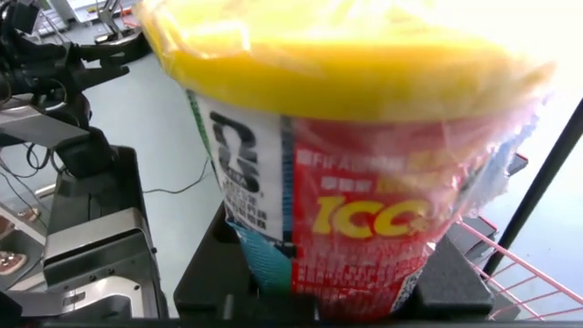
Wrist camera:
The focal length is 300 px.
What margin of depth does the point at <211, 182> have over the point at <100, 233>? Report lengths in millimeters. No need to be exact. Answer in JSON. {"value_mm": 1155}
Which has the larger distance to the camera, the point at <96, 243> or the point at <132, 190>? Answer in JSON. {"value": "point at <132, 190>"}
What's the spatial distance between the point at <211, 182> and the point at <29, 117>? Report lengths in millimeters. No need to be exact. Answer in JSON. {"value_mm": 1228}
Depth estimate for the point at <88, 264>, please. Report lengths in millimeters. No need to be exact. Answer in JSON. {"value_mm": 450}
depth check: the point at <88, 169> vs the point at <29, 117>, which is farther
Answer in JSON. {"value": "point at <88, 169>"}
